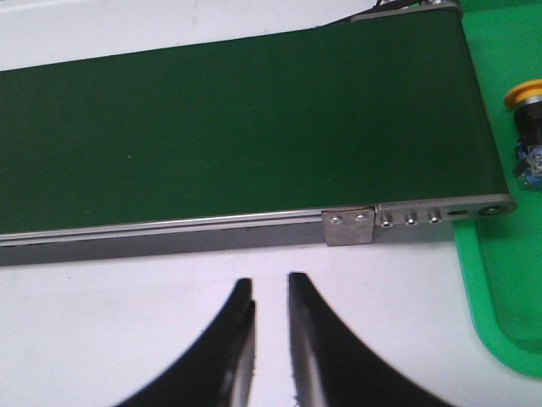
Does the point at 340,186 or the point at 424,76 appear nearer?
the point at 340,186

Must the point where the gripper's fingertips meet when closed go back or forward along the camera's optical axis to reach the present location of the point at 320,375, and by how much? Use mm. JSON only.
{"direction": "back", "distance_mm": 48}

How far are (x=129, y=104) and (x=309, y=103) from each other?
13.5cm

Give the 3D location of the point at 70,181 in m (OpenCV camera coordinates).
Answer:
(-0.140, -0.009, 0.297)

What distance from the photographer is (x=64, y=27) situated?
460mm

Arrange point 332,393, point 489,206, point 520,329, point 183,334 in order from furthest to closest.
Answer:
point 183,334 > point 520,329 > point 489,206 > point 332,393

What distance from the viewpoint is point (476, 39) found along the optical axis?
0.370 m

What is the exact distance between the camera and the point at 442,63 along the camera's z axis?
0.938 feet

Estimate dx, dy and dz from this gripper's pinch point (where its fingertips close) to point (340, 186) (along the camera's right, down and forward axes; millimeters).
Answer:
(42, -37, 146)

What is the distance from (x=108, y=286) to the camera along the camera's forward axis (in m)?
0.333

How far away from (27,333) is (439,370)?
304 mm

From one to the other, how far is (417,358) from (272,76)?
0.219 m

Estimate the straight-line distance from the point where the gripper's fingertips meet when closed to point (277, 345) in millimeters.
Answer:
196

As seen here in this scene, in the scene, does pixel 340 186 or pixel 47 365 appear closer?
pixel 340 186

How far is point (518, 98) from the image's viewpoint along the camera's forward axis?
31.6 cm

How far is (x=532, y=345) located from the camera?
0.872 feet

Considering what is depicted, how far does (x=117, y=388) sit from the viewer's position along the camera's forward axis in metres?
0.301

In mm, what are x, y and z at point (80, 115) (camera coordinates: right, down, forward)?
(-142, -59, 318)

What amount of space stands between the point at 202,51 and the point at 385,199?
0.181 metres

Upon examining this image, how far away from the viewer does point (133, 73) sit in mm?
327

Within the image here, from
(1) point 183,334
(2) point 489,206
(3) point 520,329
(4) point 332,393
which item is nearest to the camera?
(4) point 332,393

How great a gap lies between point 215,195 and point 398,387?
0.219 m

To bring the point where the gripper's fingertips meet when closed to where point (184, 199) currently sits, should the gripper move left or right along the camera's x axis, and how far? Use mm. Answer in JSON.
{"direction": "left", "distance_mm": 59}

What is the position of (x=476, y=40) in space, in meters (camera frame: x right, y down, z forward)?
(0.183, -0.135, 0.370)

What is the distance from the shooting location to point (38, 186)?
0.981ft

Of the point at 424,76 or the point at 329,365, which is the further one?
the point at 424,76

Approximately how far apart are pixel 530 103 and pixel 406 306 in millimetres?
173
